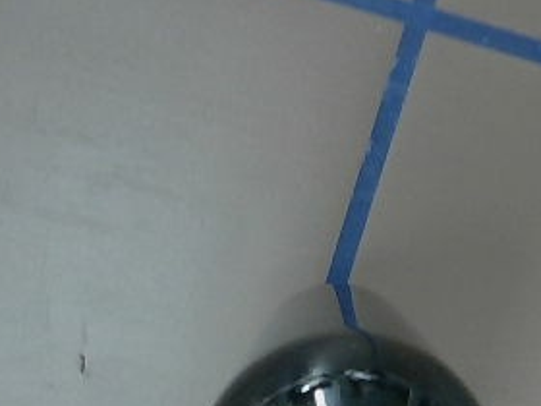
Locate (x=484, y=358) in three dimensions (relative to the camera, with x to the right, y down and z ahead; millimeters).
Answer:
(99, 72, 409)

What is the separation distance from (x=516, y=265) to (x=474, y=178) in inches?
1.76

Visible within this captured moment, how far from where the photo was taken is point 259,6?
398 millimetres

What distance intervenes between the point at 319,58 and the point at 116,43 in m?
0.089

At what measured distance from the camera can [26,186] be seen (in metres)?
0.409

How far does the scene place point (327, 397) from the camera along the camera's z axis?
0.189 metres

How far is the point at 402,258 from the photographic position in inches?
15.98

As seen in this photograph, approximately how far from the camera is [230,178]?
1.330ft

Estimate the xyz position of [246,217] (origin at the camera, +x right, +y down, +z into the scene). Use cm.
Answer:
(-1.1, 0.7, 40.7)

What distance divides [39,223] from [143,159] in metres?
0.056

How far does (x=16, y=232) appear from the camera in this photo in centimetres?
41.1

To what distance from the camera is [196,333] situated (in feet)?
1.354

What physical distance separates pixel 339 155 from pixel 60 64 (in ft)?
0.423

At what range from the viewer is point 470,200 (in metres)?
0.402

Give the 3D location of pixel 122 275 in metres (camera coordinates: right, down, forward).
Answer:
(-0.068, 0.033, 0.411)

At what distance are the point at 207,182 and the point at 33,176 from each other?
78mm

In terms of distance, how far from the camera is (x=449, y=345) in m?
0.409

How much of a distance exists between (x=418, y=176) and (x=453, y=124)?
2.7 centimetres
